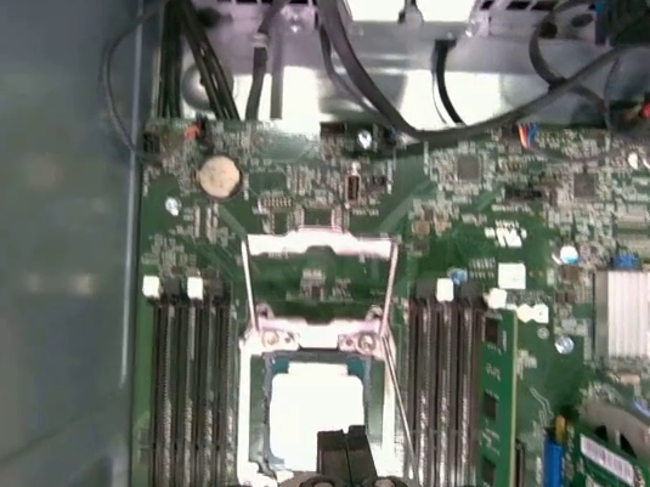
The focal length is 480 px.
Pixel (218,142) has a depth from the camera of 241 millimetres.
From where the picture was taken, the cpu located at (315,409) is about 225 millimetres away.
Relative to the camera, the cover located at (318,241) sits at a depth of 235 millimetres.
The additional distance from the camera to pixel (536,458), beyond pixel (627,435), is 51 millimetres.
distance from the cpu located at (315,409) to pixel (389,238) is roughly 88 millimetres
The camera is separated from pixel (464,464) by 229 millimetres.
The depth at pixel (385,258) is 234 millimetres.
